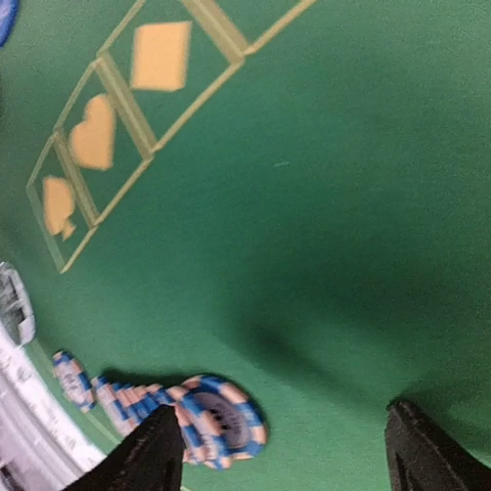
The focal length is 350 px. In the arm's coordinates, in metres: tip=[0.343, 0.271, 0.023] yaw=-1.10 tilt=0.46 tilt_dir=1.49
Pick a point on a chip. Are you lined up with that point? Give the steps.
Chip: at (233, 409)
Where the gripper would land: (300, 397)
Gap right in the image ~ -0.025 m
Gap up in the image ~ -0.012 m
Image right, in the arm's axes = (cos(yaw), sin(yaw)) = (cos(-1.10), sin(-1.10)) = (0.454, -0.891)
Image up, in the arm's axes = (-sin(yaw), cos(yaw)) = (0.891, 0.454)
Move = gap right * image right + gap up * image up = -0.025 * (0.454, -0.891) + (-0.012) * (0.891, 0.454) = (-0.022, 0.017) m
New position = tip + move = (0.343, 0.271) + (-0.022, 0.017) = (0.321, 0.288) m
Length of the move = sqrt((-0.022)**2 + 0.017**2) = 0.028 m
Lined up (within 0.02 m)? 0.028 >= 0.02, so no
